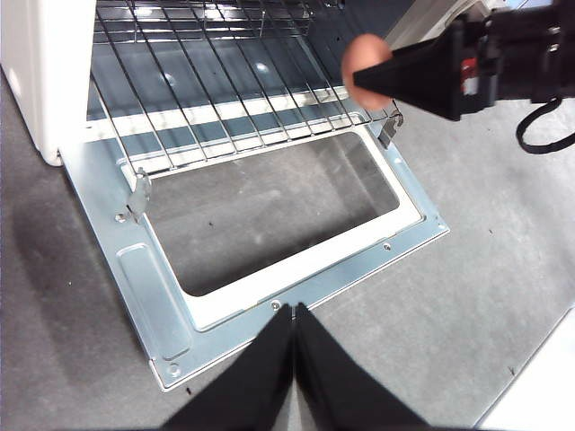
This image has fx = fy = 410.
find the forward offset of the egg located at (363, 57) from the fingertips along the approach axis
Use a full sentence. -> Along where the gripper points, the separation between its tips and the egg located at (363, 57) is 224 millimetres.
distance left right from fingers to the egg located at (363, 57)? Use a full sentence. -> The lateral offset of the egg located at (363, 57) from the gripper fingertips is 51 millimetres to the right.
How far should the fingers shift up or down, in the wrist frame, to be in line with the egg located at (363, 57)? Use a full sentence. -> From the hand camera's perspective, the egg located at (363, 57) is offset from the gripper centerline by 75 millimetres up.
